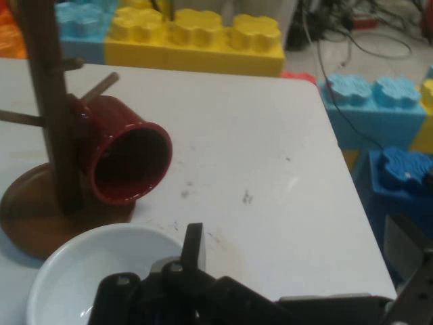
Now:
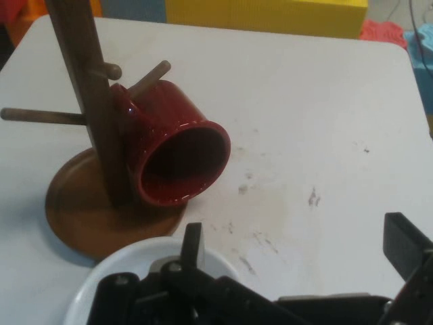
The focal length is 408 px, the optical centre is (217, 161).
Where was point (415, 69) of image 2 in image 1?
[328, 110]
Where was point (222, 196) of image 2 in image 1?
[167, 200]
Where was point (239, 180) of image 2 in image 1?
[181, 187]
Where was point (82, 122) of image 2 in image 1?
[41, 123]
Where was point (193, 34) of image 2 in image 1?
[132, 73]
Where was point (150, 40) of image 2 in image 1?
[93, 78]
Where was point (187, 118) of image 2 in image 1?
[133, 119]
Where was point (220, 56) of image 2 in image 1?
[158, 90]
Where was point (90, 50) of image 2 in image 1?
[52, 55]
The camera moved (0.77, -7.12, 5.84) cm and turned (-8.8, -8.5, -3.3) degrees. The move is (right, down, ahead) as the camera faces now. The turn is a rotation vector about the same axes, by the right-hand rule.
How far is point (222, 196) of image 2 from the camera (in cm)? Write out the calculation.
Match in image 1: (167, 200)
Lens distortion: small
Without the rotation = (167, 200) rotated by (8.8, 8.5, 3.3) degrees = (228, 136)
Shift in y = 136 − 196 = -60 px
Pixels from centre = 136 − 161 = -25 px
Depth = (focal length × move down − pixels from centre × move ahead) ÷ shift = (408 × (-7.12) − (-25) × 5.84) ÷ (-60) = (-2904.96 − (-146)) ÷ (-60) = -2758.96 ÷ (-60) = 46.0 cm
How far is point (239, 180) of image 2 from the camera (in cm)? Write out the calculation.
Match in image 1: (181, 187)
Lens distortion: small
Without the rotation = (181, 187) rotated by (8.8, 8.5, 3.3) degrees = (242, 124)
Shift in y = 124 − 180 = -56 px
Pixels from centre = 124 − 161 = -37 px
Depth = (focal length × move down − pixels from centre × move ahead) ÷ shift = (408 × (-7.12) − (-37) × 5.84) ÷ (-56) = (-2904.96 − (-216.08)) ÷ (-56) = -2688.88 ÷ (-56) = 48.0 cm
